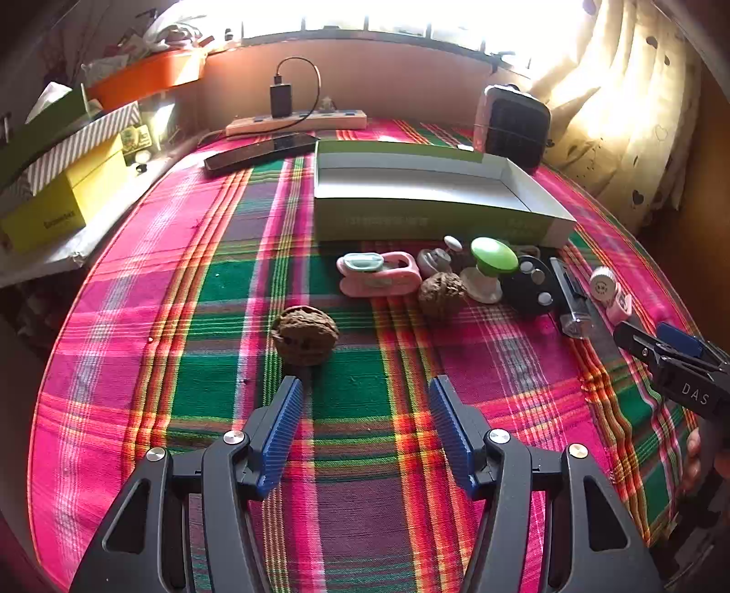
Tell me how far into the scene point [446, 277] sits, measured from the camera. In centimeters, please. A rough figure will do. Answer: 15 cm
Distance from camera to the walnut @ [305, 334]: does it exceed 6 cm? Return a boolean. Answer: true
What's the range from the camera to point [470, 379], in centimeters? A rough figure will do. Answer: 14 cm
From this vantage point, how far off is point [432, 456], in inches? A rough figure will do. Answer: 4 in
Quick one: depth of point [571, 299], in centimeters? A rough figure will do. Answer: 16 cm
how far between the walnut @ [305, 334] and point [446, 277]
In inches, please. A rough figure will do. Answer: 3 in
